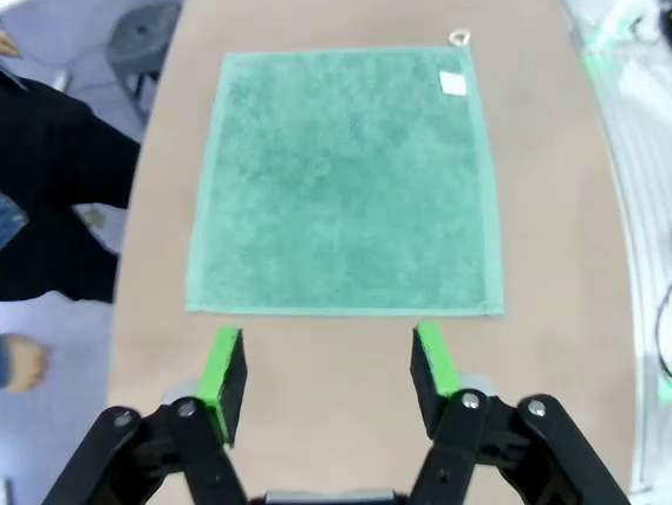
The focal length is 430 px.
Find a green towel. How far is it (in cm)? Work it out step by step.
Pixel: (348, 200)
Endpoints: (201, 181), (494, 181)
Apparent span = 494 - 201 = 293 px
True span ≈ 34.0 cm
Distance = focal length * true span / apparent span = 430 * 34.0 / 293 = 49.9 cm
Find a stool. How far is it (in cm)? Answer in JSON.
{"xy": [142, 34], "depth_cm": 125.5}
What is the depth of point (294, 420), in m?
0.401
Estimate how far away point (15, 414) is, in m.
1.295
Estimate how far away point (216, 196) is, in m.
0.486
